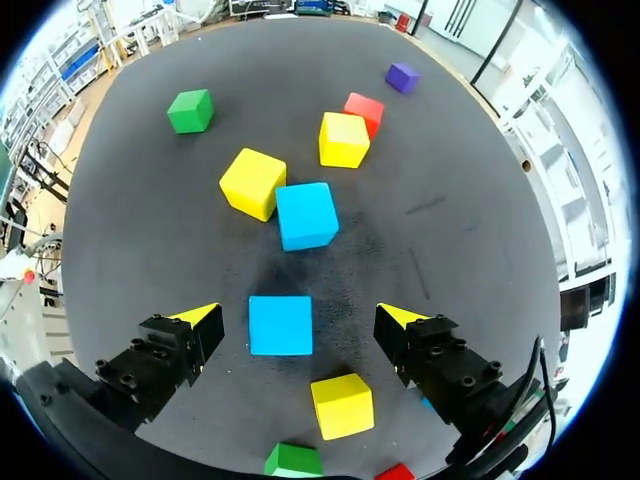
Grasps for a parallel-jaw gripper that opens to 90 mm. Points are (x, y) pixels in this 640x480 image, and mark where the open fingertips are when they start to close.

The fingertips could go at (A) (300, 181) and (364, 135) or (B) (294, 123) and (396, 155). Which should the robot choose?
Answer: B

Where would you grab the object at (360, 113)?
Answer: [[317, 121], [381, 152]]

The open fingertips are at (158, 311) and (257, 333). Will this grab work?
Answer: No

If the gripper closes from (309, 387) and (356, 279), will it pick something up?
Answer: No

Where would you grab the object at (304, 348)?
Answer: [[238, 319], [325, 320]]

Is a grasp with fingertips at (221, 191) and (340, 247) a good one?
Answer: Yes

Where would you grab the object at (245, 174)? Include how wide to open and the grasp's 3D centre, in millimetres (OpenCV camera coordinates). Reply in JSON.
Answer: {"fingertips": [[257, 245], [303, 176]], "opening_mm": 57, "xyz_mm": [-16, -15, 134]}

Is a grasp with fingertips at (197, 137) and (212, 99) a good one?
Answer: Yes

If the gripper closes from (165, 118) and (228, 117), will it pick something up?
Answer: Yes

